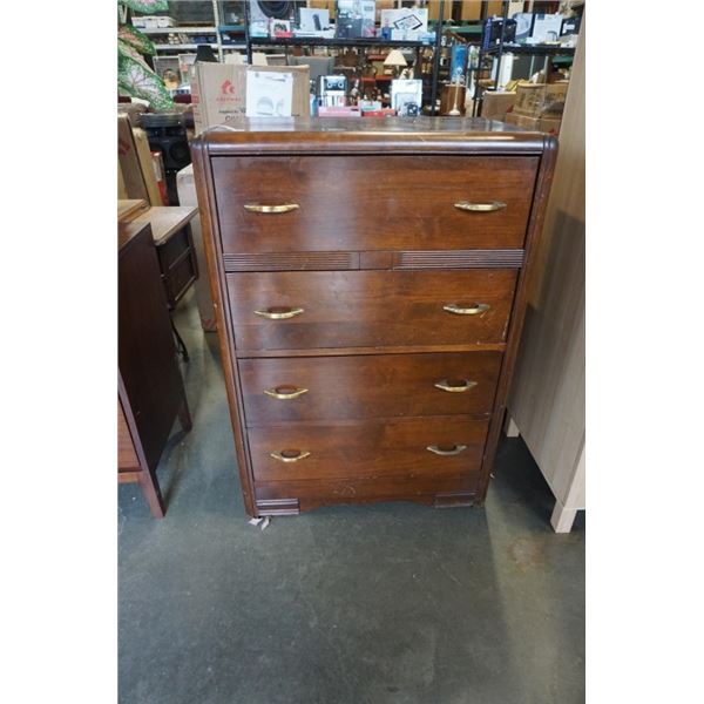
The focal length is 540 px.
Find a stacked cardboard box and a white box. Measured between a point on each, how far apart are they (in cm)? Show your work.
Stacked cardboard box: at (232, 92), depth ≈ 218.1 cm
White box: at (269, 94), depth ≈ 200.8 cm
Gap in the image plane ≈ 19.7 cm
Depth gap = 218.1 - 200.8 = 17.3 cm
Straight-line distance = √(gap in the image plane² + depth gap²) = √(19.7² + 17.3²) = 26.2 cm
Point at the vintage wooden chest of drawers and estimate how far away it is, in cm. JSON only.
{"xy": [369, 302], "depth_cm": 141.1}
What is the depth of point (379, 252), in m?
1.346
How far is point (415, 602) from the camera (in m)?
1.564
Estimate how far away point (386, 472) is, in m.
1.709
